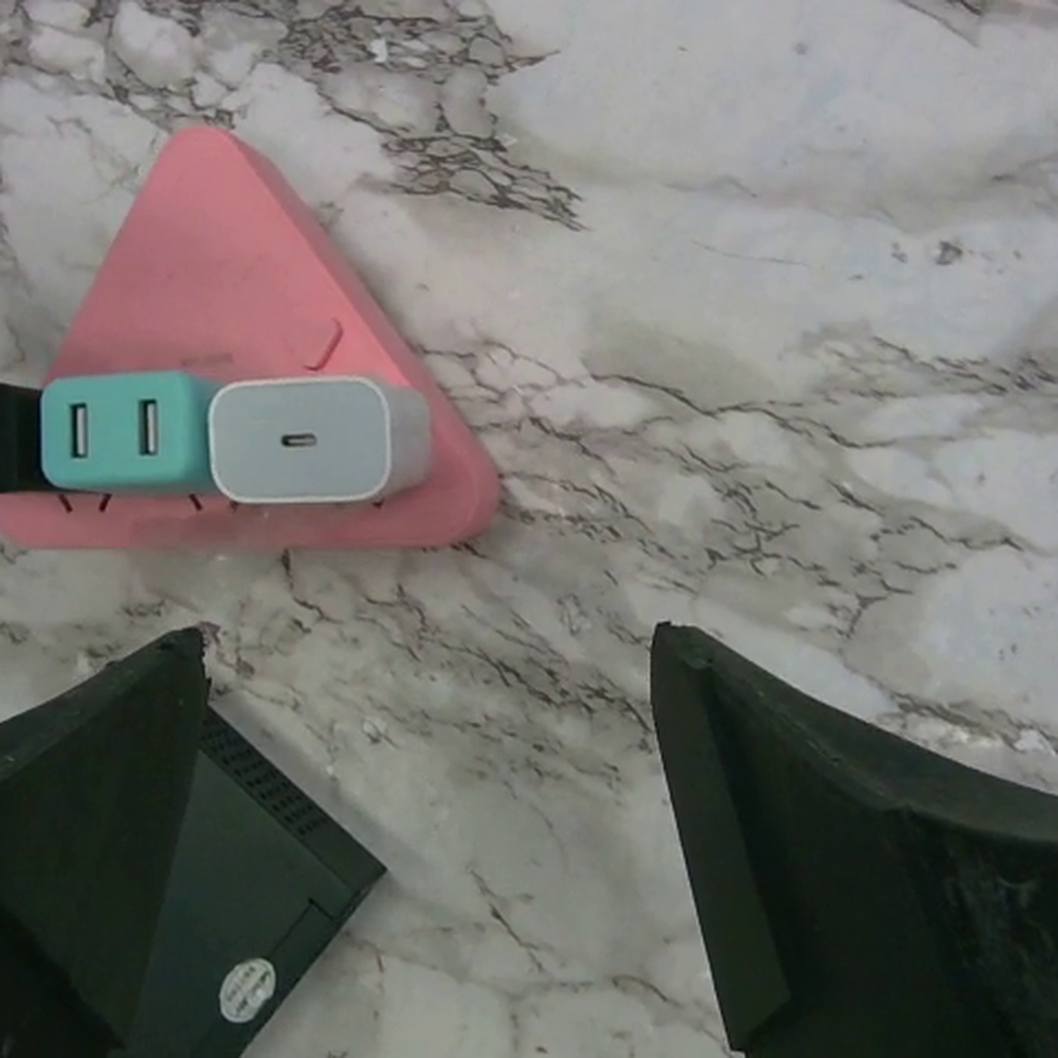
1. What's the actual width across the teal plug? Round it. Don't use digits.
three centimetres
